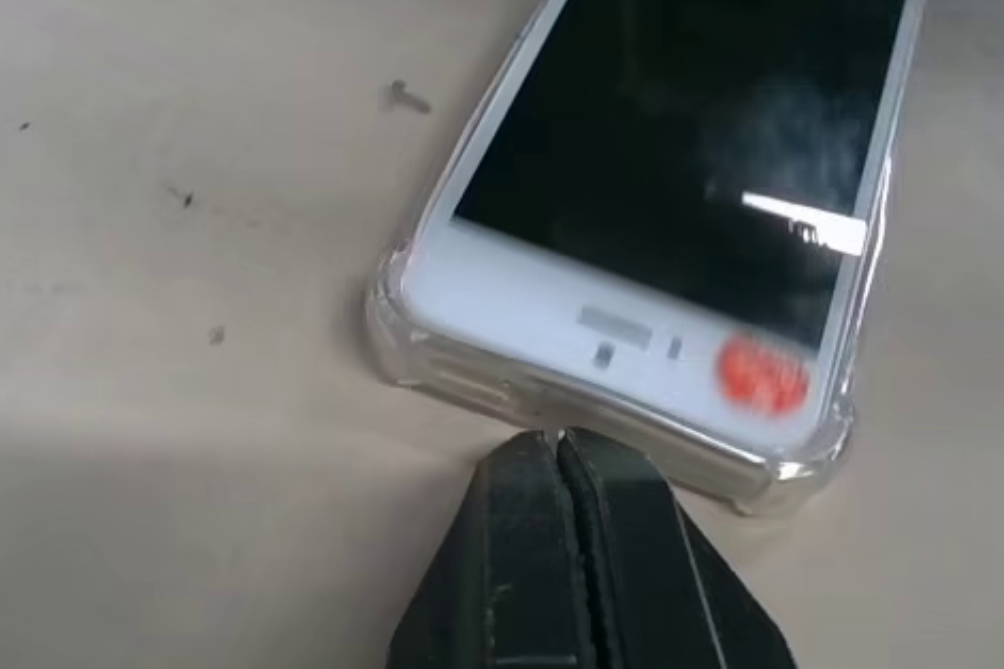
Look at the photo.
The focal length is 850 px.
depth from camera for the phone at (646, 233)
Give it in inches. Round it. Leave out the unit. 4
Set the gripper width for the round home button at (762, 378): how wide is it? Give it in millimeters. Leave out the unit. 11
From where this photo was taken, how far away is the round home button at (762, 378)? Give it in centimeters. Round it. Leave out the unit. 10
